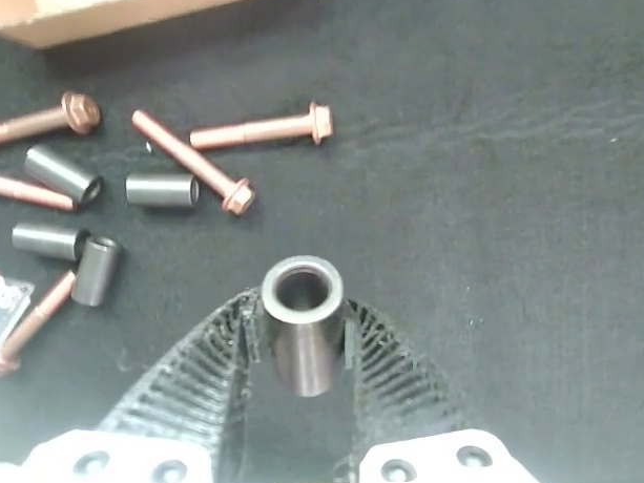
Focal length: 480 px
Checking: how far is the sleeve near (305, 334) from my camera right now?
That's 4.4 inches.
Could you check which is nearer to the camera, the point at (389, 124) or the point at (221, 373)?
The point at (221, 373), I think.
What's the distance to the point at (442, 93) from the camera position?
The depth is 10.0 inches.
